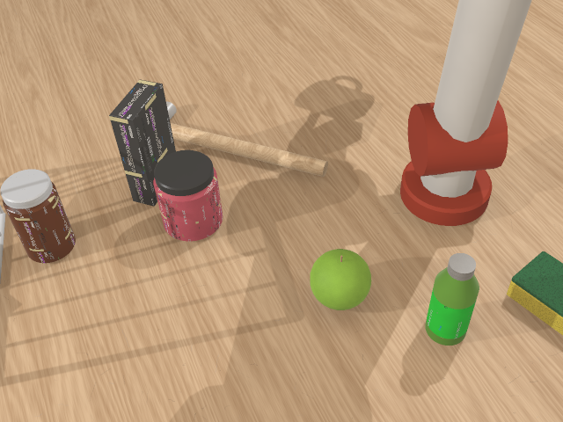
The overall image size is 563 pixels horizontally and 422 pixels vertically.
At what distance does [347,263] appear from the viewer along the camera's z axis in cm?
81.9

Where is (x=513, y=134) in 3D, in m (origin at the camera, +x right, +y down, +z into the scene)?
(0.384, -0.126, 1.089)

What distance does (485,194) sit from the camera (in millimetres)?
946

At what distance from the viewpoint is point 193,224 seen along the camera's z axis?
91.9cm

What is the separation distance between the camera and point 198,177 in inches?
34.95

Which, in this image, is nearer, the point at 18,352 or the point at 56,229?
the point at 18,352

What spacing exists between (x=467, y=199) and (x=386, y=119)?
0.25 m

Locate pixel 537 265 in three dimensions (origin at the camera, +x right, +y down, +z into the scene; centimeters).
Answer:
(33.1, 7.0, 85.2)

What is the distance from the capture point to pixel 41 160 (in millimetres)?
1086

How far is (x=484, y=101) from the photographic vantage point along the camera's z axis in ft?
2.65

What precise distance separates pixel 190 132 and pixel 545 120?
59.8 cm

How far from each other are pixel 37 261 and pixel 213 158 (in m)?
0.32

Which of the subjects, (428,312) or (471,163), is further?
(471,163)

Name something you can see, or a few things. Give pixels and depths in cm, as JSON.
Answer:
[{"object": "box", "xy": [142, 137], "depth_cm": 91.9}]

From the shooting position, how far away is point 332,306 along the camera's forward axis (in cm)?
82.8

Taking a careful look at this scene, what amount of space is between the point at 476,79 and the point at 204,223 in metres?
0.41

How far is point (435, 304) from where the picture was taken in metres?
0.78

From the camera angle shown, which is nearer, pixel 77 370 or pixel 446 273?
pixel 446 273
